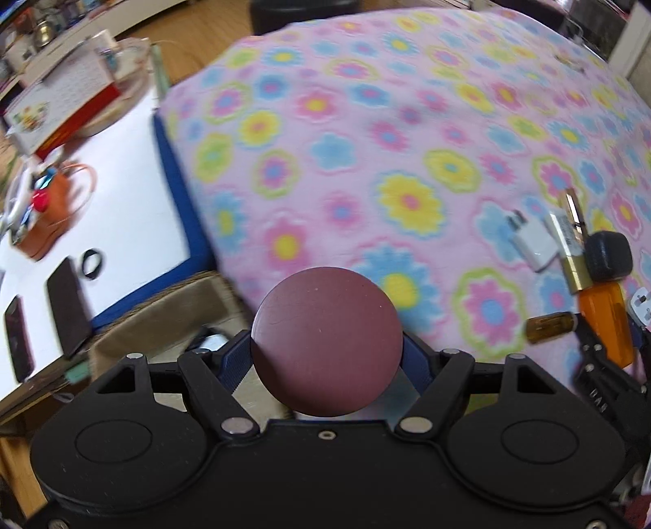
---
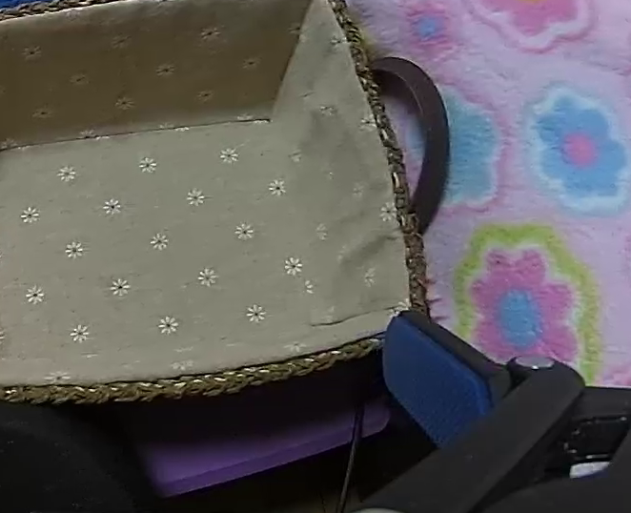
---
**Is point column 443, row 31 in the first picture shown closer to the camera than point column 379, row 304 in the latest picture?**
No.

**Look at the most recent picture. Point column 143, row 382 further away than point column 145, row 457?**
No.

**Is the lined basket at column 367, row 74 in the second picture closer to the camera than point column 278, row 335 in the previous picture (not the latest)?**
No.

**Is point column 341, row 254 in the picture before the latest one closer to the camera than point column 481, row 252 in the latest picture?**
Yes.

